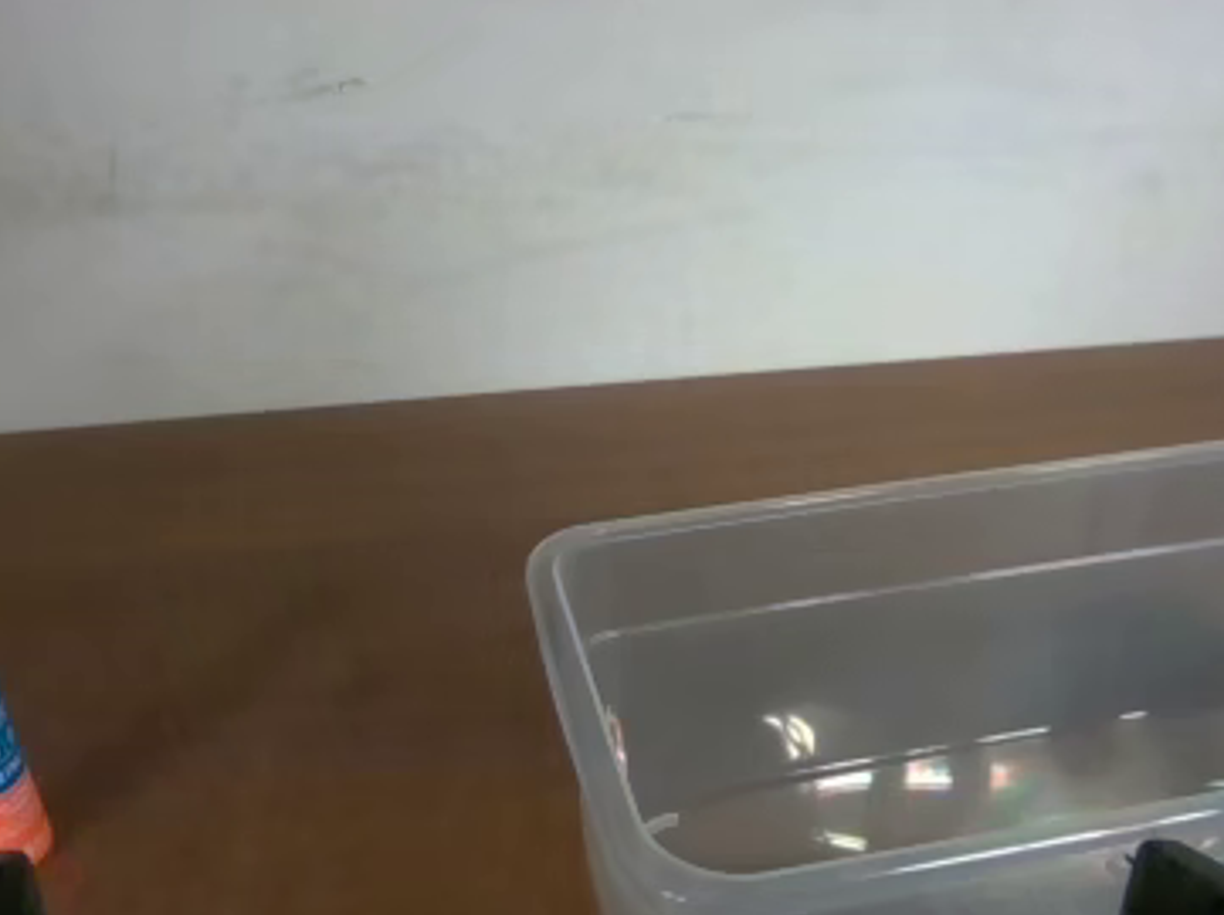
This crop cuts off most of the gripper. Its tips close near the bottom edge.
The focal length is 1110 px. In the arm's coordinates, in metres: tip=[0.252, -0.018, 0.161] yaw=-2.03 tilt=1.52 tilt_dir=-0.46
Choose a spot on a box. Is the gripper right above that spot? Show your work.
Box: at (923, 686)
Spot straight below the gripper: below the picture
Offset right in the picture ≈ 0.100 m
Offset up in the picture ≈ 0.209 m
Picture right, in the arm's axes = (cos(yaw), sin(yaw)) = (cos(-2.03), sin(-2.03)) = (-0.443, -0.896)
Picture up, in the arm's axes = (-sin(yaw), cos(yaw)) = (0.896, -0.443)
Move = offset right · picture right + offset up · picture up = 0.100 · (-0.443, -0.896) + 0.209 · (0.896, -0.443) = (0.143, -0.182) m
Target = tip + move = (0.252, -0.018) + (0.143, -0.182) = (0.395, -0.200) m
Distance to move = √(0.143² + (-0.182)²) = 0.231 m
Lined up (within 0.02 m)? 0.231 ≥ 0.02, so no
